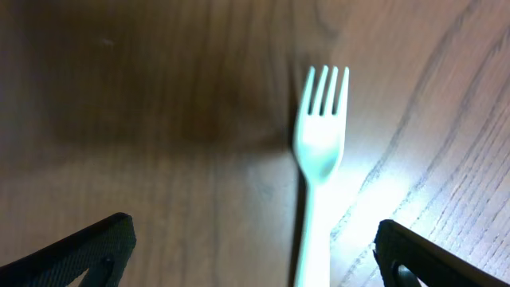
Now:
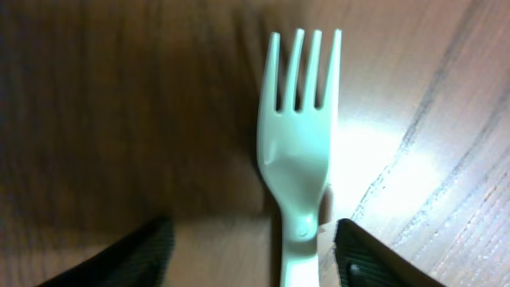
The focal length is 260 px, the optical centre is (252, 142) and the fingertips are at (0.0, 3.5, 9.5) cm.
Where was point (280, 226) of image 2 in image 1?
[304, 192]
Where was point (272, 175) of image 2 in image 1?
[302, 154]
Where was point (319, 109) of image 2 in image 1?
[335, 115]
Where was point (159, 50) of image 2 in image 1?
[242, 74]
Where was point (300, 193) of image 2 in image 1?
[318, 171]
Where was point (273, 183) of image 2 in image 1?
[302, 160]
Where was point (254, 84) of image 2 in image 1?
[295, 99]
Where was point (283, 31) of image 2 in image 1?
[315, 67]
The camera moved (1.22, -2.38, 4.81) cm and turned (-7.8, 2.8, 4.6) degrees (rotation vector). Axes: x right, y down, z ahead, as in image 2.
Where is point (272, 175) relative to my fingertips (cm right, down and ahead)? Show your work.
Match in image 1: (302, 154)
Lens distortion: small
Without the rotation = (302, 154) rotated by (7.8, -2.8, -4.6) degrees = (288, 115)
Disparity in y = 115 - 175 = -60 px
Pixels from centre = 115 - 142 = -27 px
Depth = (focal length × move down - pixels from centre × move ahead) / disparity = (260 × (-2.38) - (-27) × 4.81) / (-60) = (-618.8 - (-129.87)) / (-60) = -488.93 / (-60) = 8.1 cm
Right of the camera = (x - centre x) × depth / focal length = (272 - 252) × 8.1 / 260 = 0.6 cm
Down from the camera = (y - centre y) × depth / focal length = (175 - 142) × 8.1 / 260 = 1.0 cm
Offset = (right, down, depth) - fingertips = (0.6, 1.0, 8.1) - (0.0, 3.5, 9.5) = (0.6, -2.5, -1.4) cm
Between the fingers? no
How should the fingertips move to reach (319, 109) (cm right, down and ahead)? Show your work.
Match in image 1: (335, 115)
Lens distortion: small
Without the rotation = (335, 115) rotated by (7.8, -2.8, -4.6) degrees = (319, 73)
Disparity in y = 73 - 109 = -36 px
Pixels from centre = 73 - 142 = -69 px
Depth = (focal length × move down - pixels from centre × move ahead) / disparity = (260 × (-2.38) - (-69) × 4.81) / (-36) = (-618.8 - (-331.89)) / (-36) = -286.91 / (-36) = 8.0 cm
Right of the camera = (x - centre x) × depth / focal length = (319 - 252) × 8.0 / 260 = 2.1 cm
Down from the camera = (y - centre y) × depth / focal length = (109 - 142) × 8.0 / 260 = -1.0 cm
Offset = (right, down, depth) - fingertips = (2.1, -1.0, 8.0) - (0.0, 3.5, 9.5) = (2.1, -4.5, -1.5) cm
Between the fingers? no
